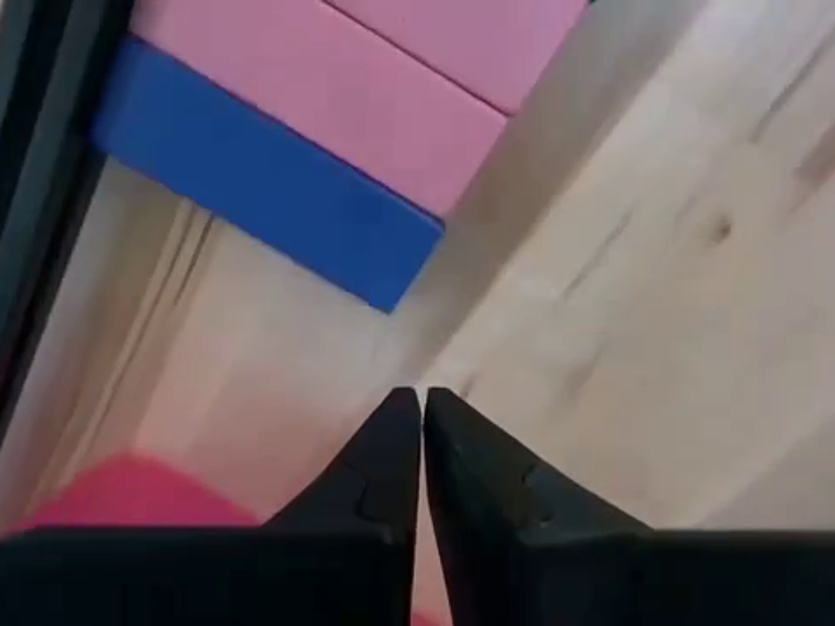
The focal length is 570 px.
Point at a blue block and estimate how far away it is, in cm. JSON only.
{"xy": [178, 129], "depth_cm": 11.5}
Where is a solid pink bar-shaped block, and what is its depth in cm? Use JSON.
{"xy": [286, 53], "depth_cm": 10.7}
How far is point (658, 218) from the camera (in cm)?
12.4
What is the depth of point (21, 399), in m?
0.168
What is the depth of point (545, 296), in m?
0.134
